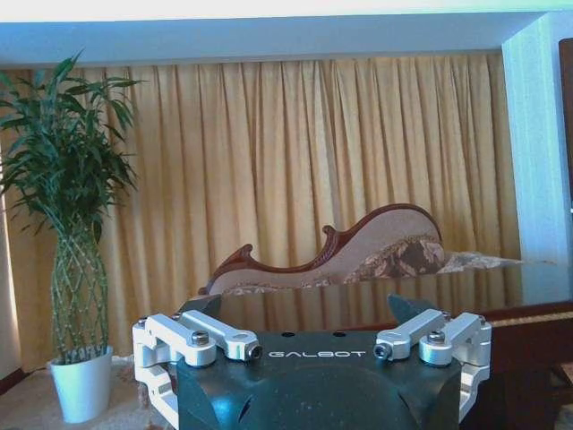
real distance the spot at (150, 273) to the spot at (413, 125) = 2.52 m
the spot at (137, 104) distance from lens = 2.79 m
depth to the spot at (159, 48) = 2.44 m
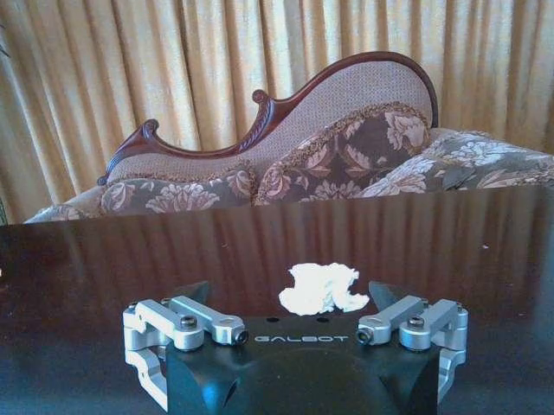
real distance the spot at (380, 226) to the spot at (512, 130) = 2.23 m
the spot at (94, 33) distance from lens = 2.04 m
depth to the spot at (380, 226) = 0.40 m
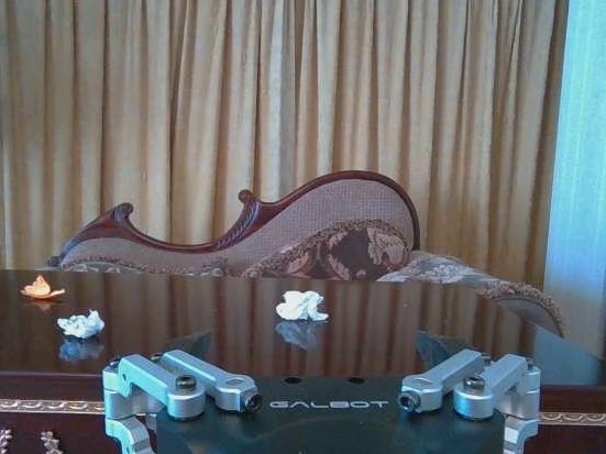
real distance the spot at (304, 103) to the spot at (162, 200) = 0.99 m
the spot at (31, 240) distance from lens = 2.47 m
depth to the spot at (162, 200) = 2.45 m
